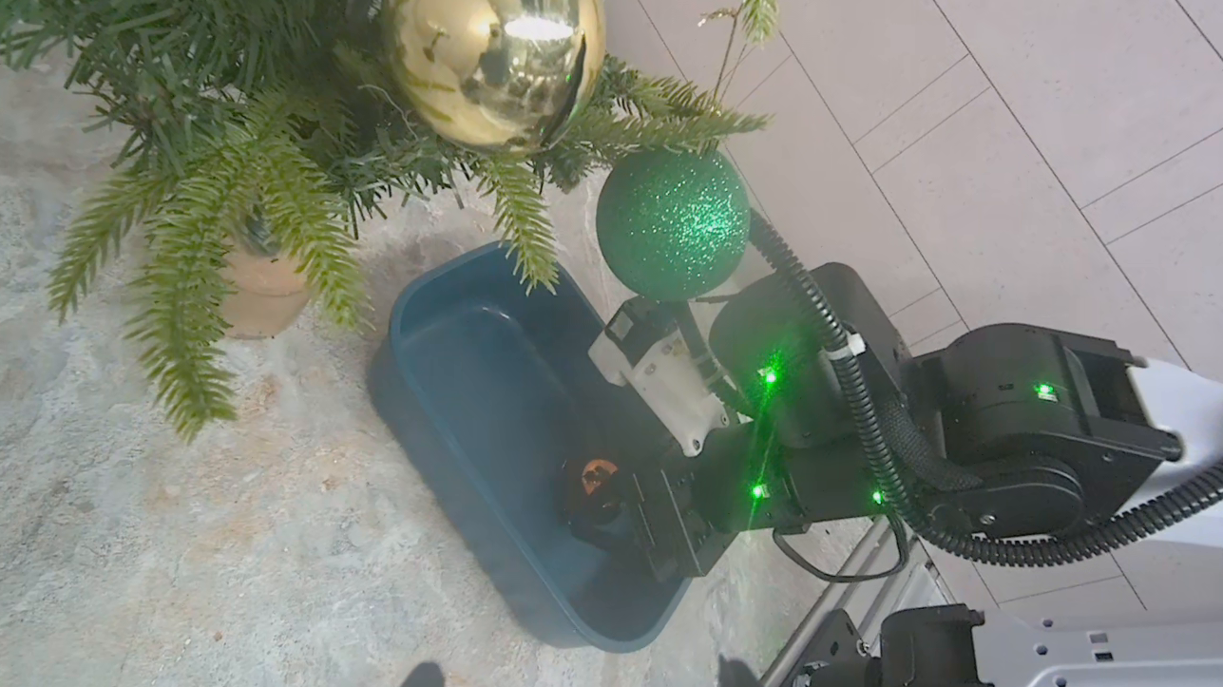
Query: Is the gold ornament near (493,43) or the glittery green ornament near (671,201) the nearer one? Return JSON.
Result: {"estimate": "gold ornament"}
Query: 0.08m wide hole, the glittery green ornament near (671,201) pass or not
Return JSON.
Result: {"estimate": true}
